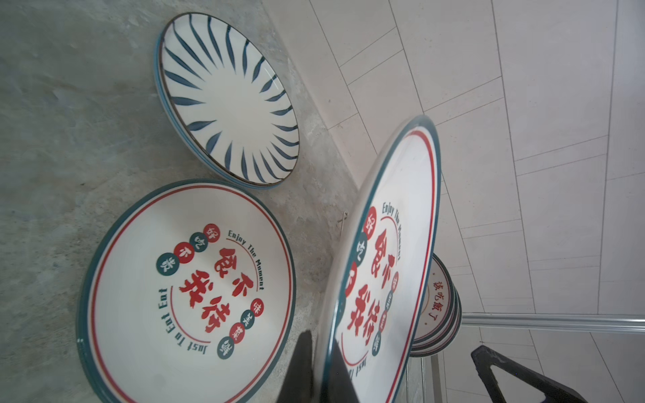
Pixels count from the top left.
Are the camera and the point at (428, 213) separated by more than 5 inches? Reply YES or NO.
YES
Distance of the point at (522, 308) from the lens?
~28.7 inches
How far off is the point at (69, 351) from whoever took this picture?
~5.9 inches
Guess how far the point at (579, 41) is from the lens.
~13.9 inches
